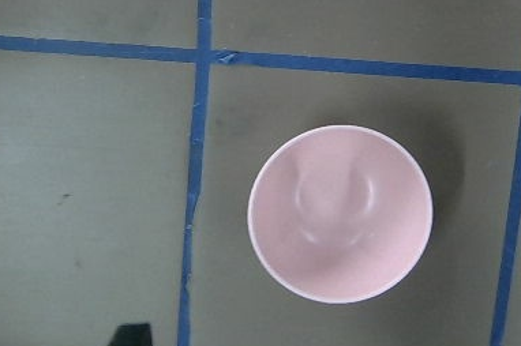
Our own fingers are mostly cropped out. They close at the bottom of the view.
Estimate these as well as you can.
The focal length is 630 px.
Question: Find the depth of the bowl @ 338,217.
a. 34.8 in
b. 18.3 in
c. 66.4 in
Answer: b.

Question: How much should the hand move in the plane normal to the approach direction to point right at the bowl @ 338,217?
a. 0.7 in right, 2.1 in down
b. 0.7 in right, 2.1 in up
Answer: a.

